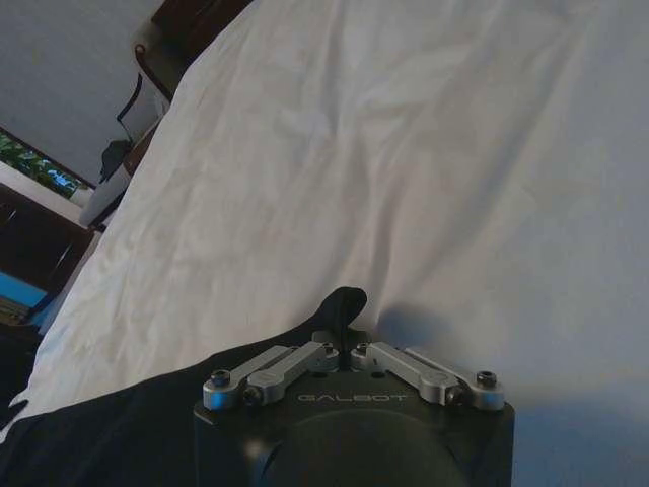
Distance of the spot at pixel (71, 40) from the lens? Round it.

127 inches

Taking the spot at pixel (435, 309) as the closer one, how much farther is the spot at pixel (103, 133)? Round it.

142 inches

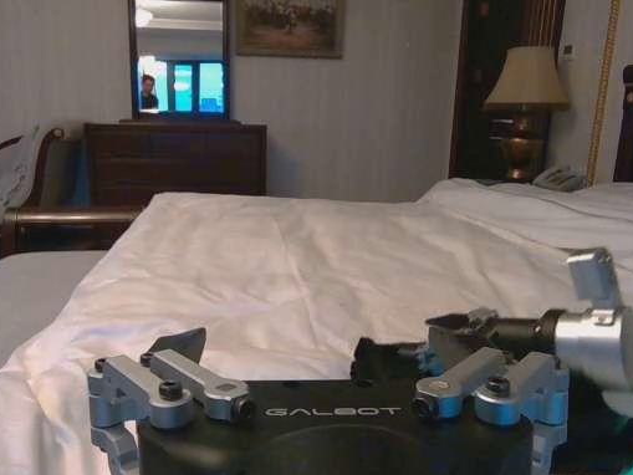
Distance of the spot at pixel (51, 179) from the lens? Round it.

114 inches

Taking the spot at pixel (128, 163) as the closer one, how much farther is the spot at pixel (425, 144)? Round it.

36 inches

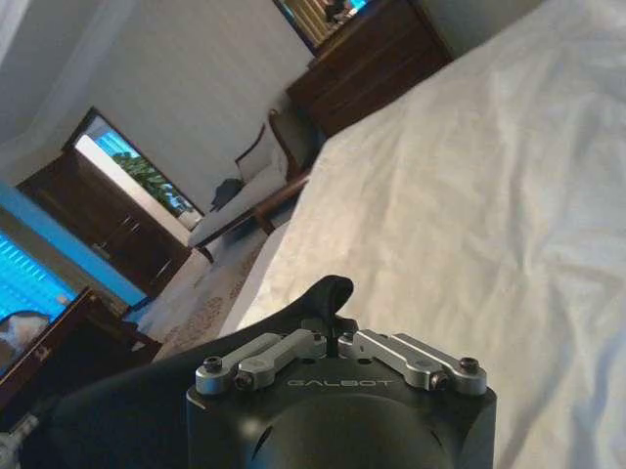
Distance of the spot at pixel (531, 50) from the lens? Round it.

40 inches

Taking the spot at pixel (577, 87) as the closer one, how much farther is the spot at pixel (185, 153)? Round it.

143 inches

